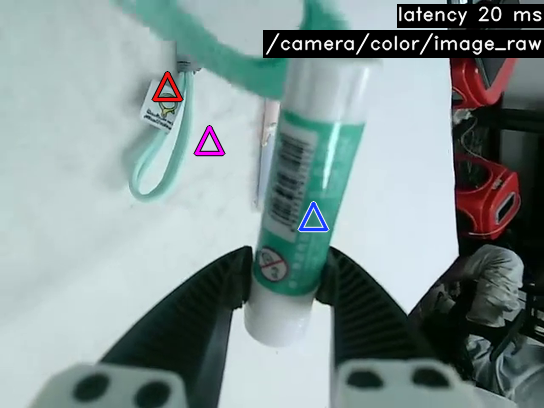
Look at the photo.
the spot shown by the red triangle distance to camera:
29.4 cm
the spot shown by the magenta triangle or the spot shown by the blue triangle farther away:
the spot shown by the magenta triangle
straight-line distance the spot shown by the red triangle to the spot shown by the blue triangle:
22.7 cm
